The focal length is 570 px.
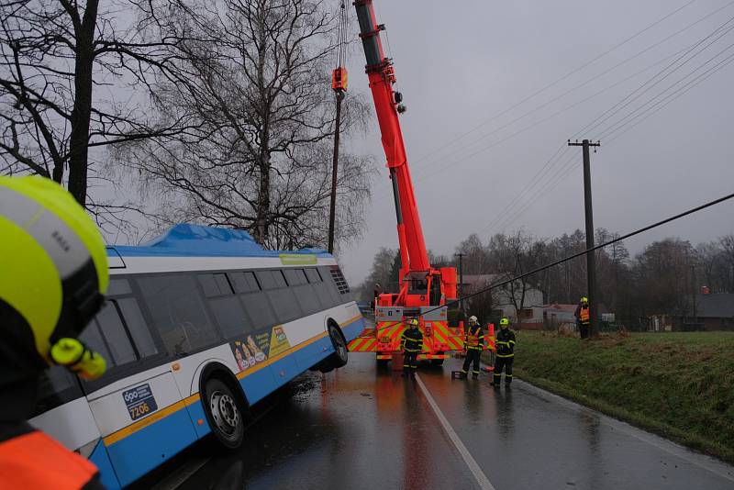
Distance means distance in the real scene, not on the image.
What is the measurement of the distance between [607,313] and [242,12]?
64.2 m

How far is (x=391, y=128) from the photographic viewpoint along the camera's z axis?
48.9ft

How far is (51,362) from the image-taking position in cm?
143

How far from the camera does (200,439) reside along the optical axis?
261 inches

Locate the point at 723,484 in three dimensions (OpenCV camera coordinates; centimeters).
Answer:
(379, 254, 600)

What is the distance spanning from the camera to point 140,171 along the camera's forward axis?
13.4 m

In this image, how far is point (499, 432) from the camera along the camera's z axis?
27.0 feet

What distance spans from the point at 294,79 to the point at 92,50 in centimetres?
1338

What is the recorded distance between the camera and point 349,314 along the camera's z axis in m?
14.4

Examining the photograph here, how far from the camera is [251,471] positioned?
6469 millimetres

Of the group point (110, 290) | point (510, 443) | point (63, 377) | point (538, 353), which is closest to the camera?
point (63, 377)

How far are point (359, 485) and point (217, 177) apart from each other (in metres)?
16.5

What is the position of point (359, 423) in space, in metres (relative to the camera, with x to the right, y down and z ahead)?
(-0.12, 2.81, 8.88)

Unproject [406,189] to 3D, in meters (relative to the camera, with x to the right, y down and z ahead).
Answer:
(1.07, -1.49, 15.16)

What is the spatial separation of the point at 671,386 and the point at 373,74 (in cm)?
989

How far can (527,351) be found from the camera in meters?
19.3

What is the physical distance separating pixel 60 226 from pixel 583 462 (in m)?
6.77

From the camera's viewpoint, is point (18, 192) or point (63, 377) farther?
point (63, 377)

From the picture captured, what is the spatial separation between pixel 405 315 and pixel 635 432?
26.4ft

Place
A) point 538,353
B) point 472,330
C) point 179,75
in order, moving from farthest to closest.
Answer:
point 538,353
point 472,330
point 179,75

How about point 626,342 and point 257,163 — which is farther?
point 257,163

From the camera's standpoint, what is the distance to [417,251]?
15.7 metres

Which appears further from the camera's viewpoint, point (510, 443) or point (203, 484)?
point (510, 443)
